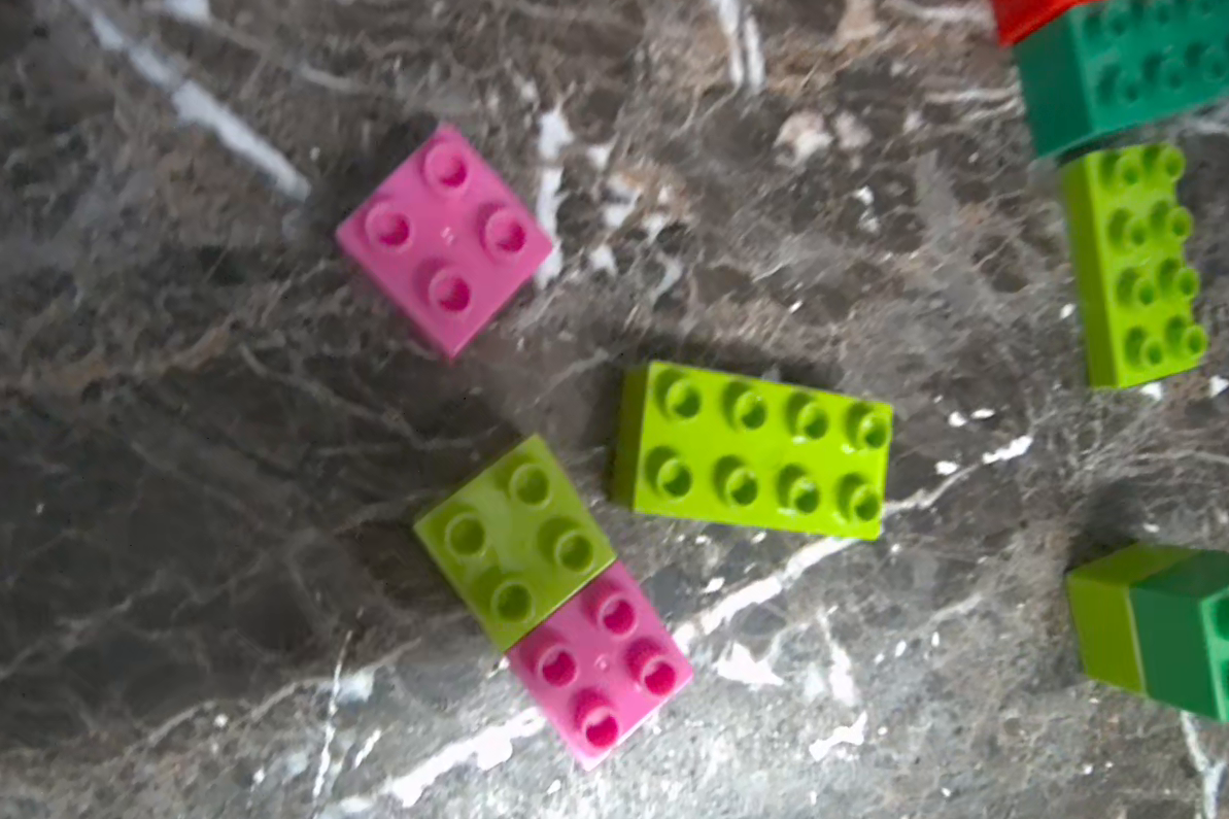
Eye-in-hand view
### Is it accurate to tell a viewer of this photo that the green toy block at (x=740, y=450) sits on the right side of the pink brick at (x=444, y=236)?
yes

### Picture a shutter sliding up over the image from the bottom. Which gets covered first: the green toy block at (x=740, y=450) or the pink brick at (x=444, y=236)?
the green toy block

### Would light from a torch held at the lime green lego brick at (x=1131, y=227) have to travel right or left across the picture to reach the green toy block at (x=740, y=450)?
left

### If a text caption were centered exactly between the lime green lego brick at (x=1131, y=227) and the pink brick at (x=444, y=236), on which side of the caption would the lime green lego brick at (x=1131, y=227) be: left or right?
right

